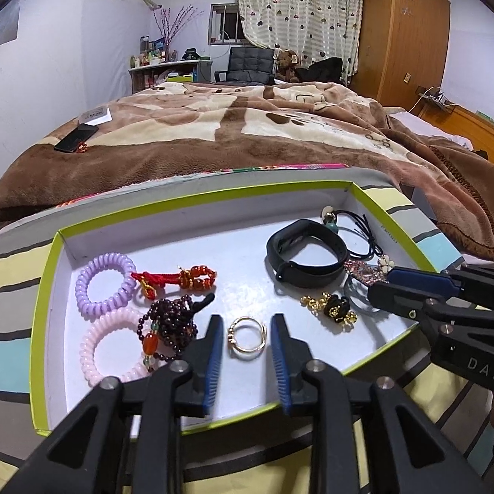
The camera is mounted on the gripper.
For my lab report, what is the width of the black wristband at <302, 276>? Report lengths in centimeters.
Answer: That'd be about 5.7 centimeters.
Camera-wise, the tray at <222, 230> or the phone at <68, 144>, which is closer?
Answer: Going with the tray.
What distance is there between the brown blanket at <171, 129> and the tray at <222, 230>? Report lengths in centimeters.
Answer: My estimate is 51.8 centimeters.
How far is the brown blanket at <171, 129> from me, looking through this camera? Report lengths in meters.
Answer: Around 0.546 meters.
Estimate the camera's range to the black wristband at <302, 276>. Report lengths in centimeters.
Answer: The camera is 15.1 centimeters from the black wristband at <302, 276>.
